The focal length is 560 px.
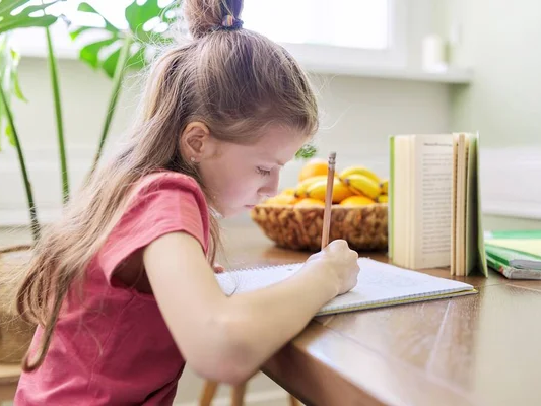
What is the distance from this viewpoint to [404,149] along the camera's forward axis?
1.00 metres

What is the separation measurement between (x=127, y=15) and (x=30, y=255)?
68cm

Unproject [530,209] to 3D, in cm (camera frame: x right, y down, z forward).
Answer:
(77, 2, 167)

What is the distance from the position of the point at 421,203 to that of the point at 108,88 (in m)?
1.03

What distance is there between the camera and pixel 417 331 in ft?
1.87

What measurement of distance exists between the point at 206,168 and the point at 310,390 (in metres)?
0.37

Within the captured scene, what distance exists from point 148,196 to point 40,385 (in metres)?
0.32

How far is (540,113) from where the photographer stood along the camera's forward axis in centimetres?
163

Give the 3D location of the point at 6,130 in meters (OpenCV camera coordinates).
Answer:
(-0.66, -0.18, 1.37)

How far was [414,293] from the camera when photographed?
2.34ft

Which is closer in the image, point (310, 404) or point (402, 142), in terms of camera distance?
point (310, 404)

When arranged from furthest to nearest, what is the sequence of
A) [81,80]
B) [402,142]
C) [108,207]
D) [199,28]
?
[81,80] → [402,142] → [199,28] → [108,207]

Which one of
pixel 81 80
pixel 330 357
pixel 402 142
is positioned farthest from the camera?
pixel 81 80

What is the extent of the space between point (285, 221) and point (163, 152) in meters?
0.47

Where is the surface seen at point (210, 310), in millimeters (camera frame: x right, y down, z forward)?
(-56, 100, 516)

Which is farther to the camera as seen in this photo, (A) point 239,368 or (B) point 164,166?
(B) point 164,166

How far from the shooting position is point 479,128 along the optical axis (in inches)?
75.0

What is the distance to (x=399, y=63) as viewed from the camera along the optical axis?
6.80ft

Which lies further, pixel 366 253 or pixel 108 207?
pixel 366 253

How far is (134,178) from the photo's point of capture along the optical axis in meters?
0.71

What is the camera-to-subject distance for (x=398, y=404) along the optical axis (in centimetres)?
40

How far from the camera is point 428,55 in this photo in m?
2.05

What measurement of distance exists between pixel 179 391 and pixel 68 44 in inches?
43.3
